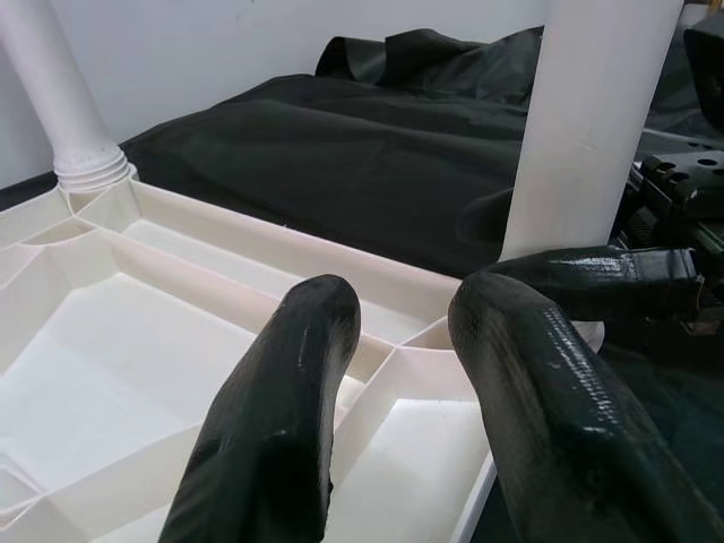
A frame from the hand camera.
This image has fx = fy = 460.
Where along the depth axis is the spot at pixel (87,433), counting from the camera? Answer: ~189 millimetres
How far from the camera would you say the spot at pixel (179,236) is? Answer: ~315 millimetres
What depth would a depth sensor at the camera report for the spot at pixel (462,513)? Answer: ~145 millimetres
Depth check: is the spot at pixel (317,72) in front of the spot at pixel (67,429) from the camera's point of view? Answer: No
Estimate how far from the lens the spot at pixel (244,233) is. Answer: ~279 millimetres
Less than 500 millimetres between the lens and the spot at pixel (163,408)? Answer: Yes
